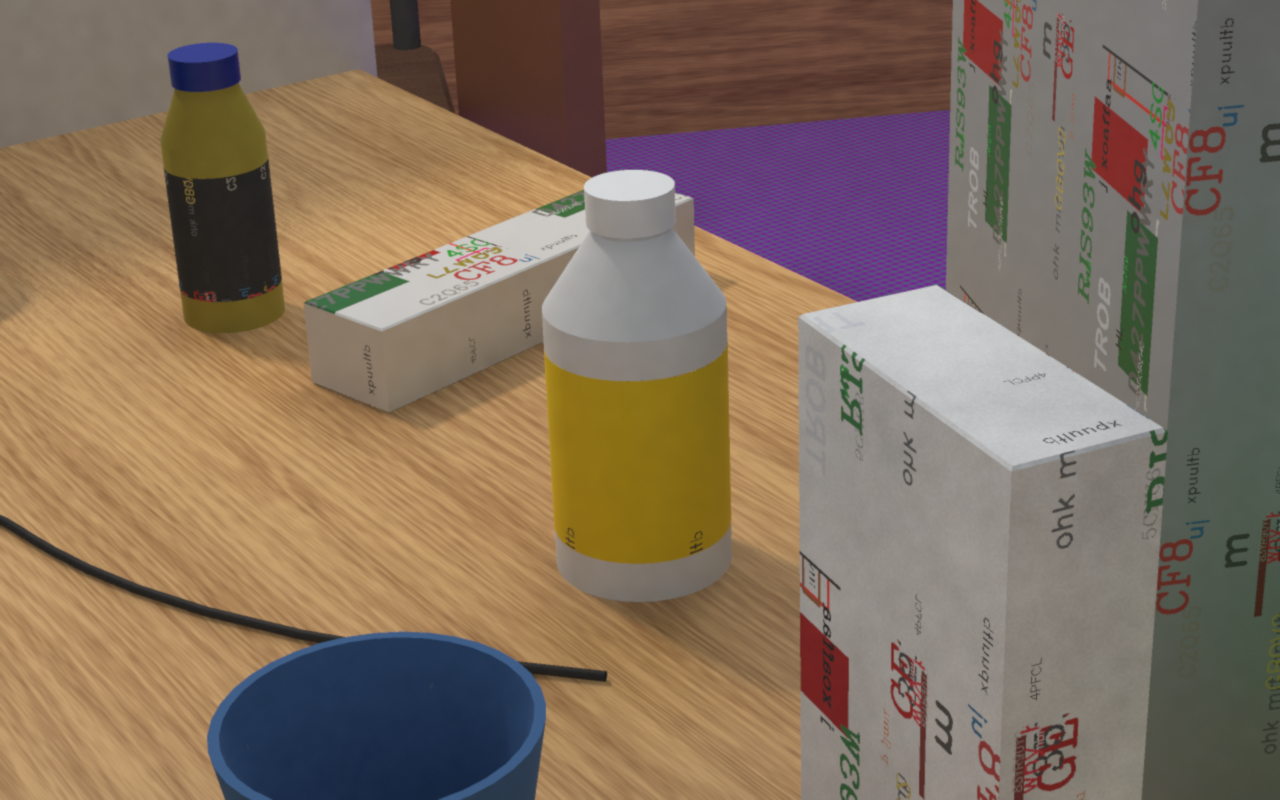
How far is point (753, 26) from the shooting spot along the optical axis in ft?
11.073

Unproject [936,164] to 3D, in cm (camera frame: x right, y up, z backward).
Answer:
(43.2, 34.3, -325.6)

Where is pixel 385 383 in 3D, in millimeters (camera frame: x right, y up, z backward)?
(-103, 7, -908)

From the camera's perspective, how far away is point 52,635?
0.763m

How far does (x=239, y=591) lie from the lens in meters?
0.786

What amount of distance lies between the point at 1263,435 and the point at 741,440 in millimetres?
319

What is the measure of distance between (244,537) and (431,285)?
0.534ft

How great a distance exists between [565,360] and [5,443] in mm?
282

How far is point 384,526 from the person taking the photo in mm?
826

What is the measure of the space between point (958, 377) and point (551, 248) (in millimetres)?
486

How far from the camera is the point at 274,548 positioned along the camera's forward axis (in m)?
0.814

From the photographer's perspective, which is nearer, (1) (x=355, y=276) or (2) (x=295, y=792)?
(2) (x=295, y=792)

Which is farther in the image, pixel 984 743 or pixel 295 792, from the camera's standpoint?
pixel 295 792

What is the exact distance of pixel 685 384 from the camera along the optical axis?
740 millimetres

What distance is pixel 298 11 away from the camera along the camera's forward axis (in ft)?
4.334

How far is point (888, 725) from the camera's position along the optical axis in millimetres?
539

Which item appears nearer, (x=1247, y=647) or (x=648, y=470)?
(x=1247, y=647)
